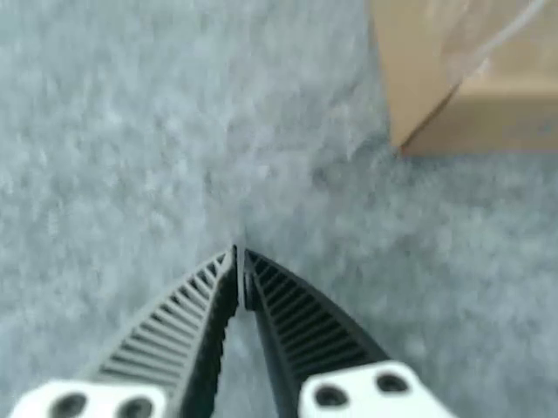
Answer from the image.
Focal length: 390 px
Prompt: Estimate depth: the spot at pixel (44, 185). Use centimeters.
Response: 15.6 cm

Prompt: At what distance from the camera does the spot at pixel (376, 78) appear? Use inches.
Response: 6.6 in

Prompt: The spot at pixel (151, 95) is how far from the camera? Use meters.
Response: 0.165 m

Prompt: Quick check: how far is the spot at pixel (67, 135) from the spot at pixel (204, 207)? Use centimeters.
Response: 6.5 cm

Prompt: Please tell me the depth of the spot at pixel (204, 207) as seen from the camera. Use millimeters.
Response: 154 mm

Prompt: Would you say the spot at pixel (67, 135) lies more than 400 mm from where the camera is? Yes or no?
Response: no

